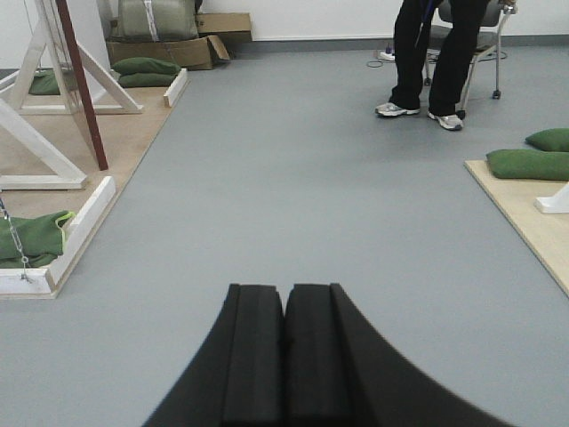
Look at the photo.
Question: Between the point at 415,71 and the point at 538,268, which is at greater depth?
Answer: It's the point at 415,71.

Question: Tell me the distance from the camera to the point at 239,116.
Answer: It's roughly 2.73 meters from the lens.

Question: In this picture, how far from the camera is the point at 39,36?
Answer: That's 2.52 meters.

Question: Which of the point at 45,261 and the point at 197,161 is at the front, depth-wise?
Answer: Should be the point at 45,261.

Question: Estimate the real-world distance between the point at 39,36 and the point at 197,161.
Answer: Straight line: 1.25 meters.

Question: The point at 163,360 is less than 0.9 meters from camera, true? (yes/no)
Answer: No

Question: distance from the point at 45,261 to the point at 415,71?
Answer: Approximately 2.15 meters.

